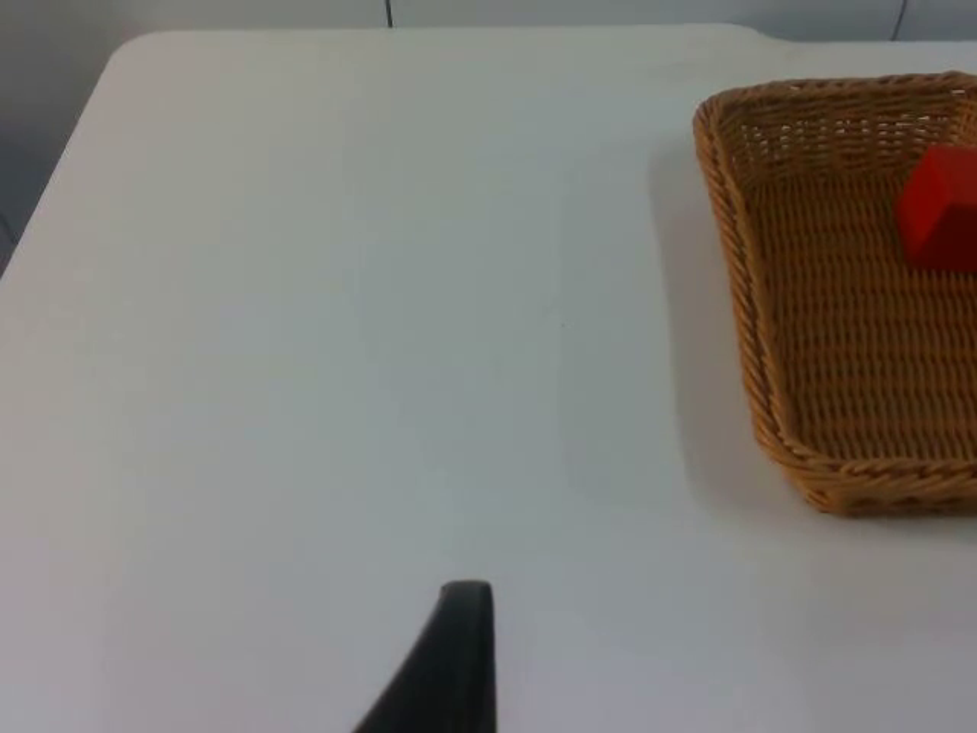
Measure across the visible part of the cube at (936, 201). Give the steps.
Real span ≈ 7.0 cm
Endpoints: (936, 147), (936, 271)
Span in pixels = 271 - 147 = 124 px
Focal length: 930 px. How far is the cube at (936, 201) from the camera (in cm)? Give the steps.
Depth = focal length × real span / span in pixels = 930 × 7.0 / 124 = 52.5 cm
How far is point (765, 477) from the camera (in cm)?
47.3
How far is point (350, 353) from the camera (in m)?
0.532
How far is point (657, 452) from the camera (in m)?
0.484
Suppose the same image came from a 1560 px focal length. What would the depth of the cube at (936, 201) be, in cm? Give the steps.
Depth = focal length × real span / span in pixels = 1560 × 7.0 / 124 = 88.1 cm
